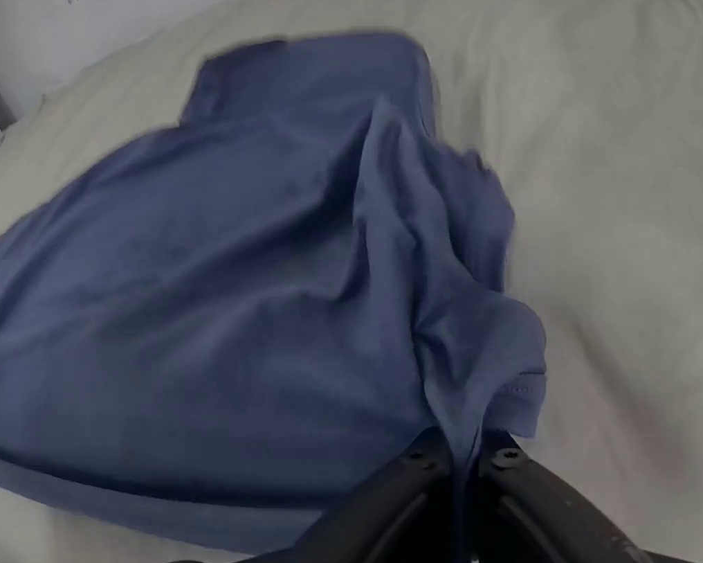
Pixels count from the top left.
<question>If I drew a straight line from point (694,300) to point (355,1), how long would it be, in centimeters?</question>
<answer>50.7 centimeters</answer>
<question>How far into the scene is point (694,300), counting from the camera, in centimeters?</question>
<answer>12.0 centimeters</answer>
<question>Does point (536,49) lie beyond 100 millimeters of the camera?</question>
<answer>Yes</answer>
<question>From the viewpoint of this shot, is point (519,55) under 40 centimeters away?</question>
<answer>Yes</answer>
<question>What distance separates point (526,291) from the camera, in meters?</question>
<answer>0.155 meters</answer>
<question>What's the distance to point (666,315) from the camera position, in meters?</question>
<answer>0.123 meters</answer>
